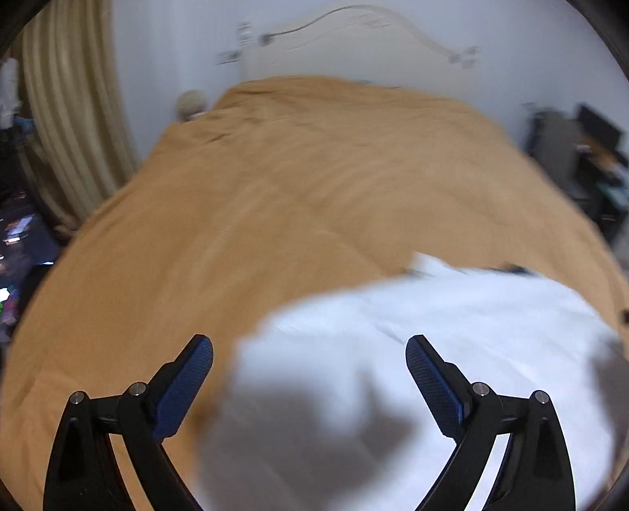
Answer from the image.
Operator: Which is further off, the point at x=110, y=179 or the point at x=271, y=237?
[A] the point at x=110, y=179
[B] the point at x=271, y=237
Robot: [A]
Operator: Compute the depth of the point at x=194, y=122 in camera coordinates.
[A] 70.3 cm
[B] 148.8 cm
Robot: [A]
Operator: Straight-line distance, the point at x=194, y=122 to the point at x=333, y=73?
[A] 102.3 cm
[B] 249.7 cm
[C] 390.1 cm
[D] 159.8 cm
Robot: [A]
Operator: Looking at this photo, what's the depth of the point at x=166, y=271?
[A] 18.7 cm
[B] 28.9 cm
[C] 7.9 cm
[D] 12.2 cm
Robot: [B]
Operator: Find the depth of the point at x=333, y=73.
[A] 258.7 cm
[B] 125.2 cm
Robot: [B]
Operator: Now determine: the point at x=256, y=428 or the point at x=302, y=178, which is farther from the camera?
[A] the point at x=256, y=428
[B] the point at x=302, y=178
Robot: [B]
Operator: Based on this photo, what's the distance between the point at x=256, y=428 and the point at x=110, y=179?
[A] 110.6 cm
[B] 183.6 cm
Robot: [B]
